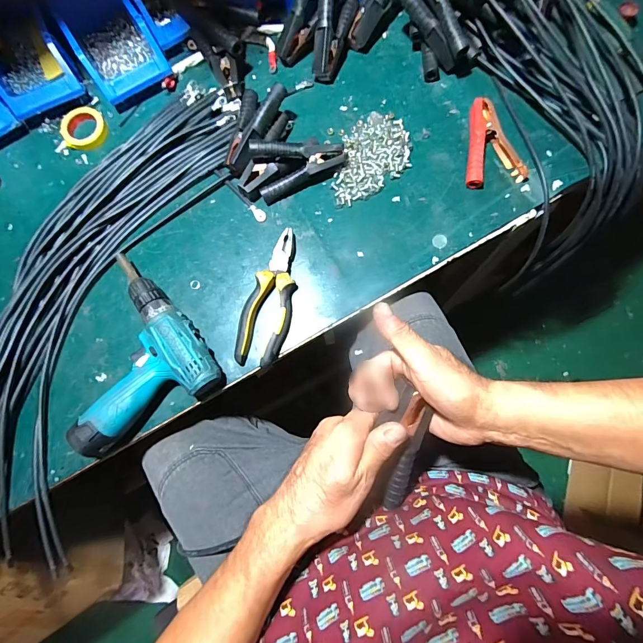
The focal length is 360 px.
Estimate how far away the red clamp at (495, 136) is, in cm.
53.6
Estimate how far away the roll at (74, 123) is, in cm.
59.0
